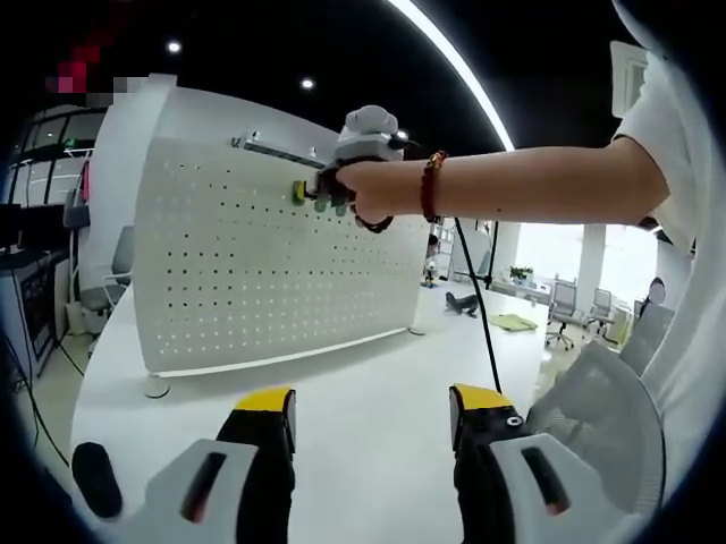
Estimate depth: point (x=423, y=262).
0.72 m
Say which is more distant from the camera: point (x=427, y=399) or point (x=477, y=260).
point (x=477, y=260)
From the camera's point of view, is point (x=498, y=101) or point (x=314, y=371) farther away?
point (x=498, y=101)
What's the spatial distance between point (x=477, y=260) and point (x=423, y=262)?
1.65 m
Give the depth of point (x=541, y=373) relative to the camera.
2.00 m
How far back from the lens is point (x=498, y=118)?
1.87 m
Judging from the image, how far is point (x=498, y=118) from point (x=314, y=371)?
2.81 m
